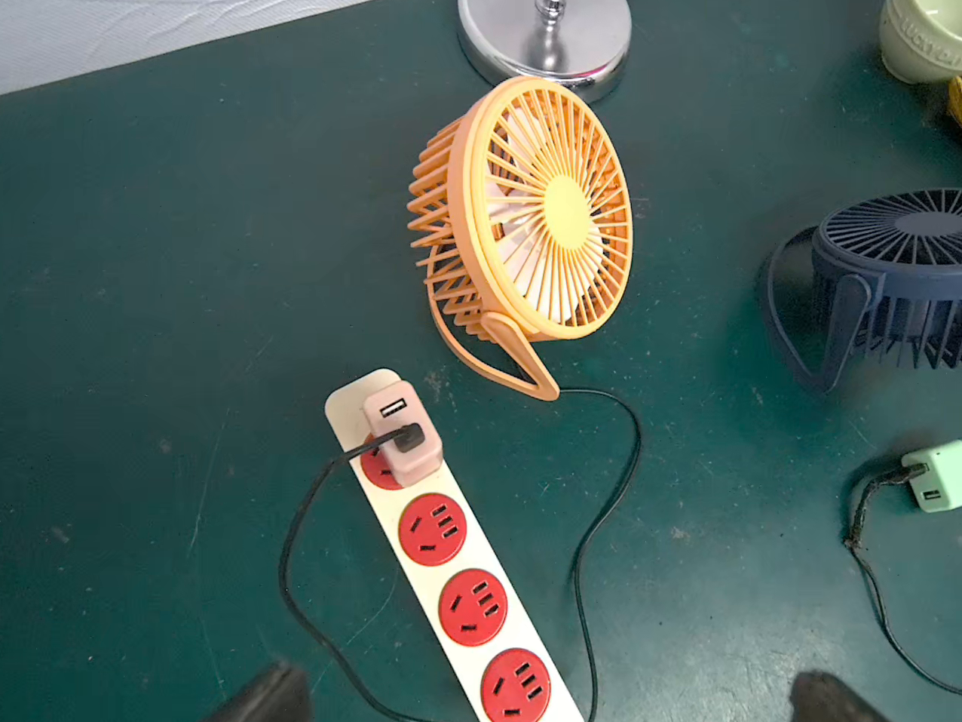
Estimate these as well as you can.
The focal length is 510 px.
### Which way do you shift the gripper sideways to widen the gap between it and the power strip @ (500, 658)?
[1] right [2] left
[1] right

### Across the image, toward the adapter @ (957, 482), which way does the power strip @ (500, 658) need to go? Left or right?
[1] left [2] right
[2] right

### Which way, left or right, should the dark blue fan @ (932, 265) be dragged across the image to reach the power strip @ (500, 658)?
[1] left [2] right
[1] left

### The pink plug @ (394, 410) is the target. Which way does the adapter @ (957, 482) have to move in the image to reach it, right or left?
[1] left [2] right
[1] left

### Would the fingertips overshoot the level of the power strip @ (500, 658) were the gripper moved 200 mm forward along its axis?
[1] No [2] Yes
[2] Yes

